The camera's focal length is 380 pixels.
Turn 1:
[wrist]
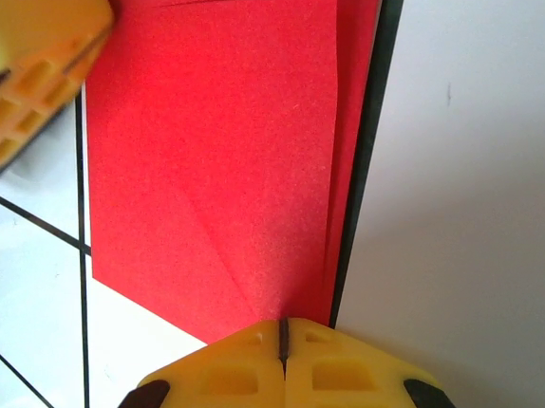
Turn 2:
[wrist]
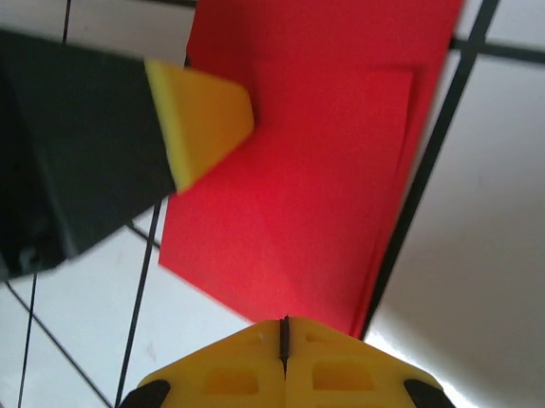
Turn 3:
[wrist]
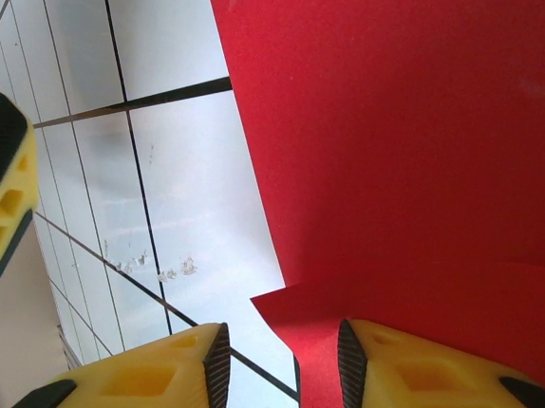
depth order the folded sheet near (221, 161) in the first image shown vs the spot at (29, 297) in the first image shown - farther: spot at (29, 297) in the first image shown
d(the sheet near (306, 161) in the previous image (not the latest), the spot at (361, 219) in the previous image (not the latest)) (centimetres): 3
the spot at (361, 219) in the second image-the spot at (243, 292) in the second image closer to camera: spot at (361, 219) in the second image
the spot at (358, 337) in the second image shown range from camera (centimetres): 11
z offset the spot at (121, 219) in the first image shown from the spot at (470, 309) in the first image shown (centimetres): 5
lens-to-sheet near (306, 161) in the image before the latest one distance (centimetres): 12
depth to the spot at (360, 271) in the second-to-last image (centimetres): 11
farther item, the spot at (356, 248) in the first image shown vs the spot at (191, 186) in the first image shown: spot at (191, 186) in the first image shown
